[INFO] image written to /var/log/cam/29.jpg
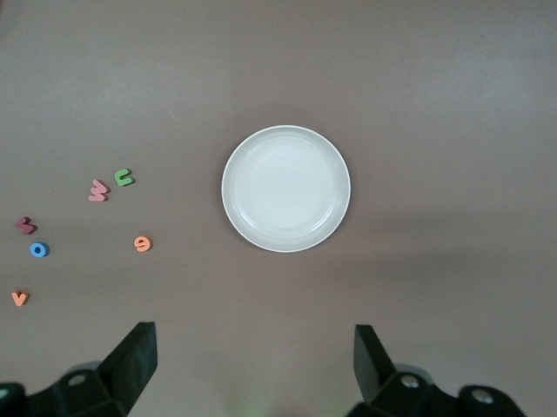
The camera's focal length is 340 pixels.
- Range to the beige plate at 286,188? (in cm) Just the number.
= 53.8
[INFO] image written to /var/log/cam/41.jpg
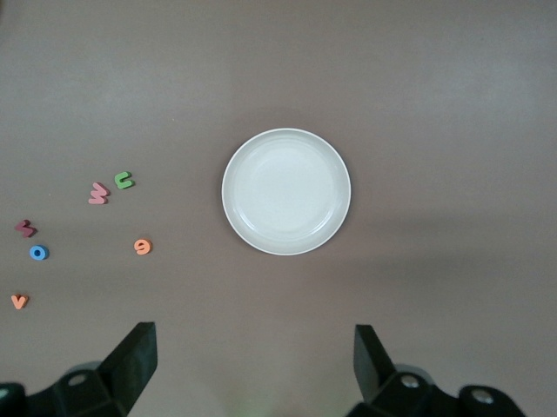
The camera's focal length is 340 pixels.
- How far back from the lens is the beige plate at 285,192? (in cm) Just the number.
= 53.8
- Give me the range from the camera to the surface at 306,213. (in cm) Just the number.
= 54.4
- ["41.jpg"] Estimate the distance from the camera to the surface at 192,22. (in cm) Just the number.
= 49.4
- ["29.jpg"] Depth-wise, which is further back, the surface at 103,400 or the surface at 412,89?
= surface at 412,89
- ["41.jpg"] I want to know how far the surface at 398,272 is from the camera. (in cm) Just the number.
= 56.9
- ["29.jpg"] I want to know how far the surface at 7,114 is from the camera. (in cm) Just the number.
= 51.9
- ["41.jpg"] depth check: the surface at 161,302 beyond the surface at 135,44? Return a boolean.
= True
